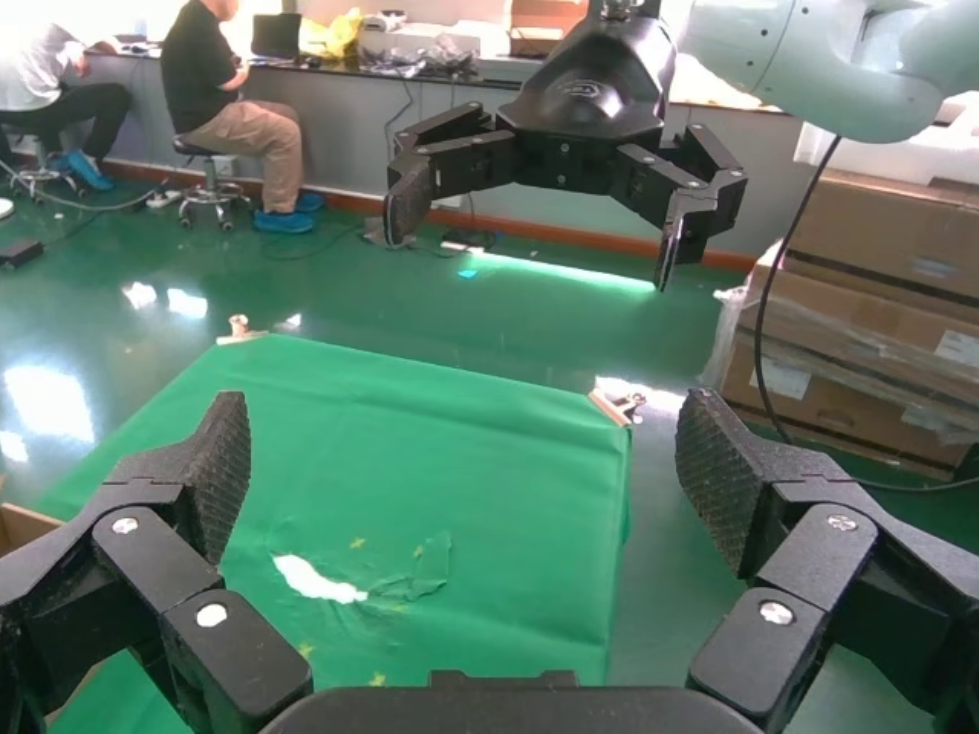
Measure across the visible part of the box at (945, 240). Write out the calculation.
True size ≈ 29.4 cm
Edges: (926, 310), (960, 188)
Size in pixels = sqrt((960 - 926)^2 + (310 - 188)^2) = 127 px
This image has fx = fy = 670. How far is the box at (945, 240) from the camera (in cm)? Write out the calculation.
Depth = focal length * true size / size in pixels = 670 * 29.4 / 127 = 155.1 cm
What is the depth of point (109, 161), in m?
4.042
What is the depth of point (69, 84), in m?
3.642
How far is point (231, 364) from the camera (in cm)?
93.5
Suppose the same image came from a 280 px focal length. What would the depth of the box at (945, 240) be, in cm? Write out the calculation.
Depth = focal length * true size / size in pixels = 280 * 29.4 / 127 = 64.8 cm
